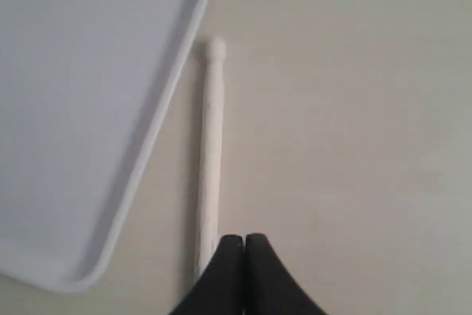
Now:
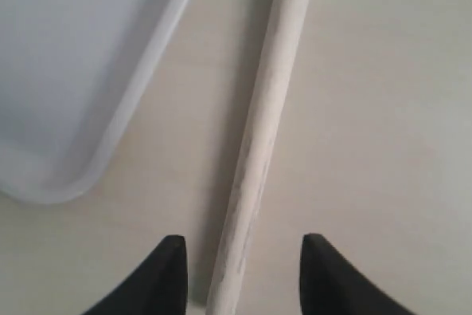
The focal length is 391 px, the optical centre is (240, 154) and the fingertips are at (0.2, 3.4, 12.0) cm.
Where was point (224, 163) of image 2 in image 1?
[187, 245]
